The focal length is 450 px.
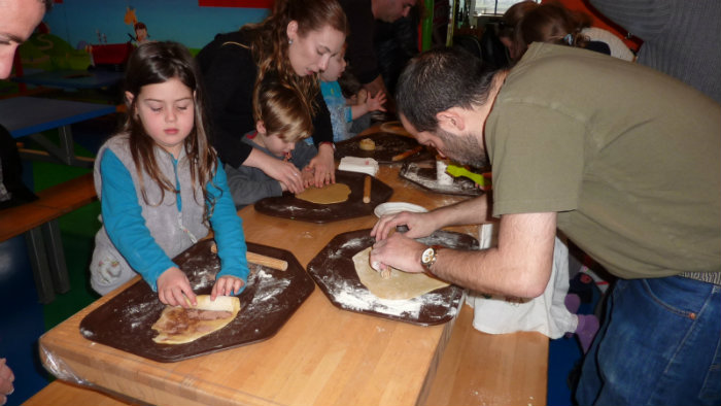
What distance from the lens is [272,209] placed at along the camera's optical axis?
70.4 inches

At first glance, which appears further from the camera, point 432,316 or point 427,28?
point 427,28

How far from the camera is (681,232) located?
1.07m

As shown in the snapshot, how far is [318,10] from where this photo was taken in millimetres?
1976

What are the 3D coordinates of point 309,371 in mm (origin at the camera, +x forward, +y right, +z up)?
(1010, -115, -380)

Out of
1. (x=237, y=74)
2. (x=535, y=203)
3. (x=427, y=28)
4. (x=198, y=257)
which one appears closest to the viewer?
(x=535, y=203)

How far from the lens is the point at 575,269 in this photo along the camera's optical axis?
9.05 feet

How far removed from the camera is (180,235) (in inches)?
64.2

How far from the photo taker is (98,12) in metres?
6.36

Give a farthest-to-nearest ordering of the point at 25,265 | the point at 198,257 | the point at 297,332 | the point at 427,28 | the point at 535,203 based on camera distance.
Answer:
the point at 427,28
the point at 25,265
the point at 198,257
the point at 297,332
the point at 535,203

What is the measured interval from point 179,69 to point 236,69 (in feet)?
1.62

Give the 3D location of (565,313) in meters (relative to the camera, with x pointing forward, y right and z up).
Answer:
(1.81, 0.83, -0.45)

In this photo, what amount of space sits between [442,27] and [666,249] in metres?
6.08

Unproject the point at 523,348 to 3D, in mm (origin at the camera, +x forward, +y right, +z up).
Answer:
(1638, 597, -533)

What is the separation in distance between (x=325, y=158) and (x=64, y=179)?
4193mm

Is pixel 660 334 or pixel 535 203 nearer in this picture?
pixel 535 203

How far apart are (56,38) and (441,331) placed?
8088 mm

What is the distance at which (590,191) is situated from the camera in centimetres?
106

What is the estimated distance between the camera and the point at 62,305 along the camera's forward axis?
2902mm

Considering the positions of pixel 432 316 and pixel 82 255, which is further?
pixel 82 255

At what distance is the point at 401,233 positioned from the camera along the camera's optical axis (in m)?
1.58

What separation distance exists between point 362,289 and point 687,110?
92cm

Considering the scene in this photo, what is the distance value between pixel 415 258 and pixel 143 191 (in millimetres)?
920
